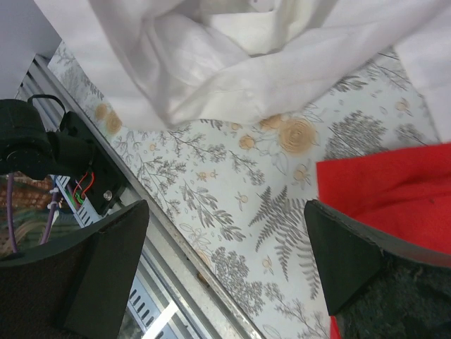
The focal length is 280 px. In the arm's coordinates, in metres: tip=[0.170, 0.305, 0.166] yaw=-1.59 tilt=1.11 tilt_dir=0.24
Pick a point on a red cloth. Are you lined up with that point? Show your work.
Red cloth: at (395, 191)
Going straight down, the gripper lands at: (299, 214)
Error right in the picture ≈ 0.088 m
Error up in the picture ≈ 0.018 m
Picture right, in the arm's axes = (cos(yaw), sin(yaw)) = (cos(-1.59), sin(-1.59)) = (-0.019, -1.000)
Picture up, in the arm's axes = (-sin(yaw), cos(yaw)) = (1.000, -0.019)
Move = error right × picture right + error up × picture up = 0.088 × (-0.019, -1.000) + 0.018 × (1.000, -0.019) = (0.016, -0.088) m
Goal = tip + move = (0.170, 0.305) + (0.016, -0.088) = (0.186, 0.217) m
Distance to move = √(0.016² + (-0.088)²) = 0.089 m
Lined up (within 0.02 m)? 0.089 ≥ 0.02, so no
